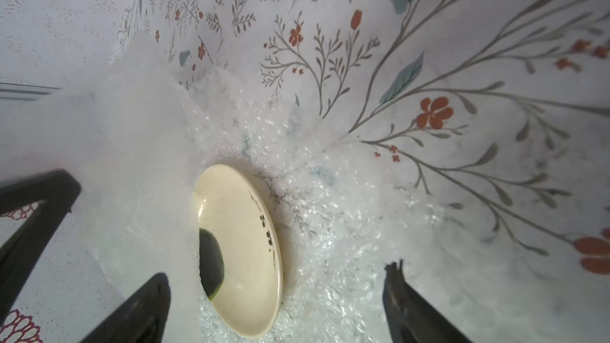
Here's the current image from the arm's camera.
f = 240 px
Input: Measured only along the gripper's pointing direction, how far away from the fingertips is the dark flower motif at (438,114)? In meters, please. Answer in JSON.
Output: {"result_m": 0.052}
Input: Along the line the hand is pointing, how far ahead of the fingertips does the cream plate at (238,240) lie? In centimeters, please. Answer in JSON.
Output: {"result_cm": 11.8}
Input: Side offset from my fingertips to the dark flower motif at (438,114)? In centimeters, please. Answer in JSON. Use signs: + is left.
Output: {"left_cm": -7.9}
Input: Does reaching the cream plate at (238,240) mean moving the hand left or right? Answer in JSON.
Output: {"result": "left"}
